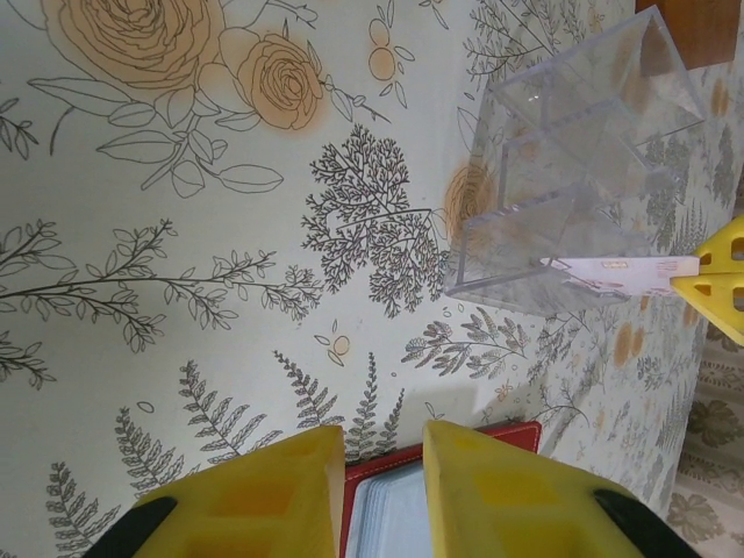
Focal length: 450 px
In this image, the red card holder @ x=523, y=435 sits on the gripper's right.
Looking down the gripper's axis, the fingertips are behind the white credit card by 0.10 m.
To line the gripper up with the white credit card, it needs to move 0.10 m right.
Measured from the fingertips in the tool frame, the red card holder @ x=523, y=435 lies 0.08 m right, 0.12 m down and 0.13 m forward.
